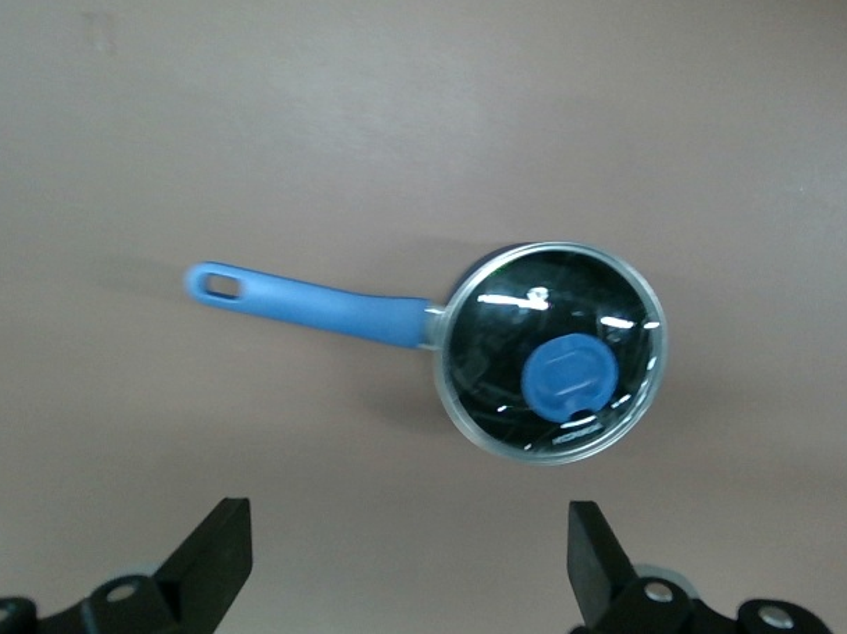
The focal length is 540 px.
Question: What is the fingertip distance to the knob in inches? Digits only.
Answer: 8.4

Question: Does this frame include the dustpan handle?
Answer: no

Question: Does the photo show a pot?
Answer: yes

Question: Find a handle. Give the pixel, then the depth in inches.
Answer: [310, 305], 14.8 inches

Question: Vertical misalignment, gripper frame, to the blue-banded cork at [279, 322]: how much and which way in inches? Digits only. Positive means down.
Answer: blue-banded cork not found

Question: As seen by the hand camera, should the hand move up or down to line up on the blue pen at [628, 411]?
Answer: not visible

